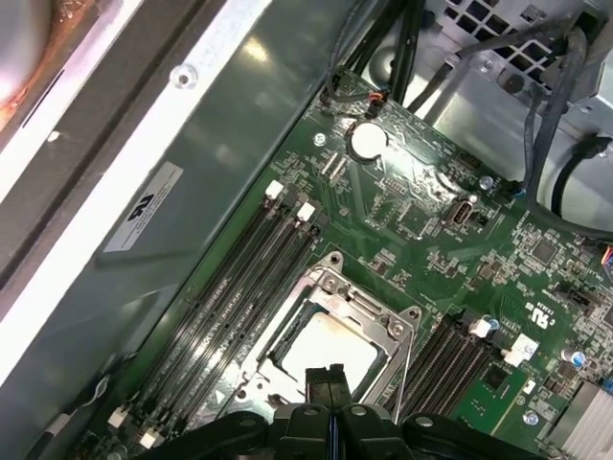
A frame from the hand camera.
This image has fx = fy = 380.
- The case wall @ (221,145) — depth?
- Looking through the camera, the case wall @ (221,145) is about 13.4 cm away.
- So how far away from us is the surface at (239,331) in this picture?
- In camera coordinates, the surface at (239,331) has a depth of 21.4 cm.
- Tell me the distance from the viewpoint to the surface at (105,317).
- The scene depth at the surface at (105,317) is 13.9 cm.
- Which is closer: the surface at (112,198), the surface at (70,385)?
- Comparing the surface at (112,198) and the surface at (70,385), the smaller distance from the camera belongs to the surface at (112,198).
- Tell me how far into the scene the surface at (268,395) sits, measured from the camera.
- The surface at (268,395) sits 21.3 cm from the camera.
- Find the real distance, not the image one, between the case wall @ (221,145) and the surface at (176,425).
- The 3D distance between the case wall @ (221,145) and the surface at (176,425) comes to 16.5 cm.
